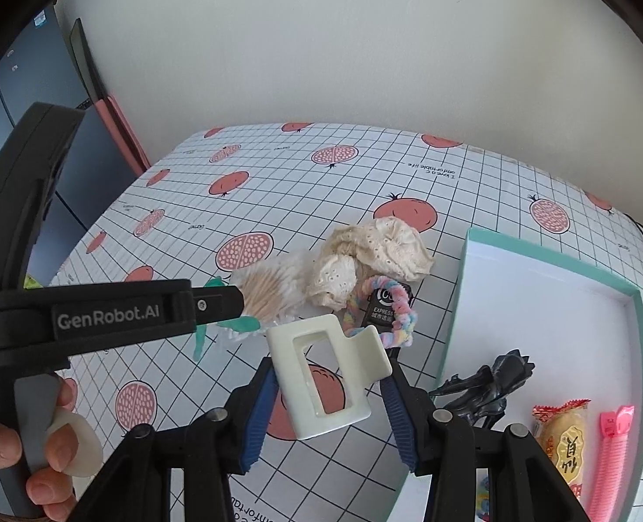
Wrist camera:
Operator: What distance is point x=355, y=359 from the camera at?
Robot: 109 mm.
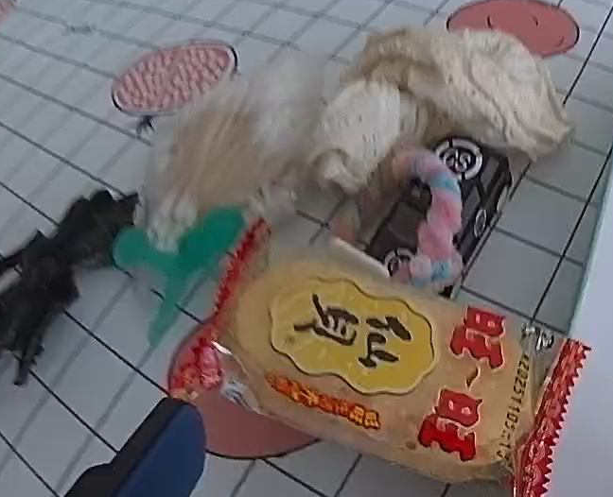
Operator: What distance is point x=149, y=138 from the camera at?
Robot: 277 mm.
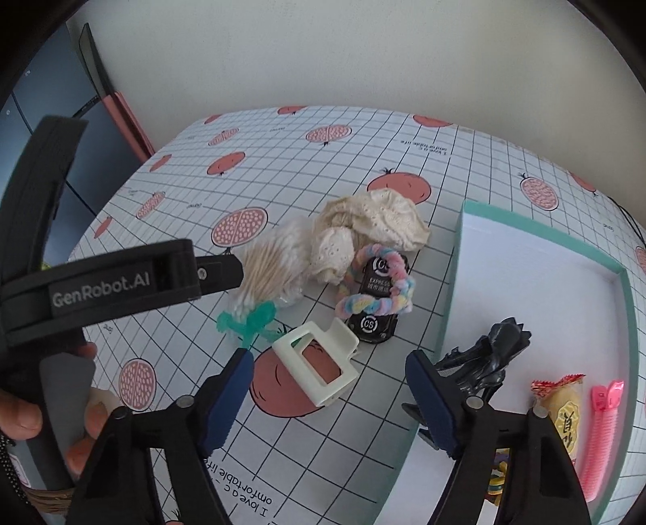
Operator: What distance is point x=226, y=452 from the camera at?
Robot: 148 mm.
